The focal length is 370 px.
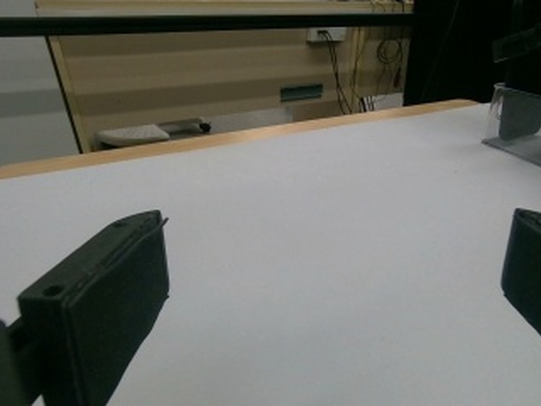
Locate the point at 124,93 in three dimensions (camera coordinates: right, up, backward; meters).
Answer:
(-0.526, 0.395, -1.363)

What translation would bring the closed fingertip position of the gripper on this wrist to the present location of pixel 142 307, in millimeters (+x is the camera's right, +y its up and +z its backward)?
(-45, -15, 31)

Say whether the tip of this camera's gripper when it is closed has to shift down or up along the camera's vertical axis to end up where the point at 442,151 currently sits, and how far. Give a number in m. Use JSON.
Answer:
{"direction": "up", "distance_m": 0.071}

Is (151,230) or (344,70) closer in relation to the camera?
(151,230)

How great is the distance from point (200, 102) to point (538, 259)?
4.941ft

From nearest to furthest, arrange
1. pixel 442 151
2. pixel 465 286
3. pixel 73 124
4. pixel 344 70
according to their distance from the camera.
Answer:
pixel 465 286
pixel 442 151
pixel 73 124
pixel 344 70

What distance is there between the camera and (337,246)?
0.907 feet

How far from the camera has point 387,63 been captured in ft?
5.672

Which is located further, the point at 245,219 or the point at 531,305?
the point at 245,219

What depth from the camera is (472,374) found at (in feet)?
0.589

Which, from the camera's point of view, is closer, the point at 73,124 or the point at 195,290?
the point at 195,290

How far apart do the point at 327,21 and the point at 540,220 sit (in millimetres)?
1267

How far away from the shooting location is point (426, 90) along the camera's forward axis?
149.4 cm

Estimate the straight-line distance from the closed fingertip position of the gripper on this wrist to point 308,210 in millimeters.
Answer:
210

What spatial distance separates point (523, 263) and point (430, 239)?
21.0 centimetres

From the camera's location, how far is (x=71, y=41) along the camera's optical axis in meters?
1.223

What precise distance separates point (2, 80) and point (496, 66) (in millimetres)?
1740

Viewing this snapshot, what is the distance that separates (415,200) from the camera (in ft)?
1.098

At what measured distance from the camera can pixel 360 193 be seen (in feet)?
1.139

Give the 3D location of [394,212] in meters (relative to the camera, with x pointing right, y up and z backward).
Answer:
(0.110, -0.008, -0.318)

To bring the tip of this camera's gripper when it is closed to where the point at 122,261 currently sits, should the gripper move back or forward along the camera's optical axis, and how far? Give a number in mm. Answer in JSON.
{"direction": "back", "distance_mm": 39}

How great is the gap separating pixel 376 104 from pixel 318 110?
1.045ft

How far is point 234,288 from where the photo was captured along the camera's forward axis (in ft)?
0.791

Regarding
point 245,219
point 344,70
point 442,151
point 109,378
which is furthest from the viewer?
point 344,70

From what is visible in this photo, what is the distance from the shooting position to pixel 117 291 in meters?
0.072

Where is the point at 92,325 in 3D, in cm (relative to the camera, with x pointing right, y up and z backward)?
(-3.0, -2.1, -6.4)

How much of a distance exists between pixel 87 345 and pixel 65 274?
0.013 m
